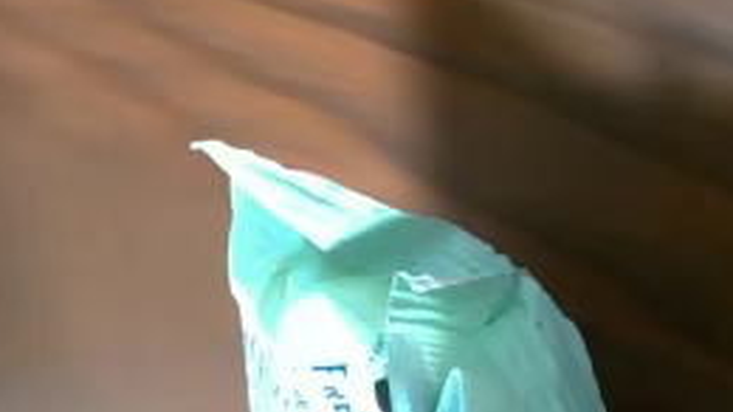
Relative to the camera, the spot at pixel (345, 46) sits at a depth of 13 cm.
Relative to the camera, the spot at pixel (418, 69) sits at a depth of 12 cm.
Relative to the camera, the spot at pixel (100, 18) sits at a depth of 17 cm.
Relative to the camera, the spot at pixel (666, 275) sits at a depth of 10 cm.
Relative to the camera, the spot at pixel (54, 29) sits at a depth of 18 cm.
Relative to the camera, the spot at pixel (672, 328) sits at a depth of 10 cm.
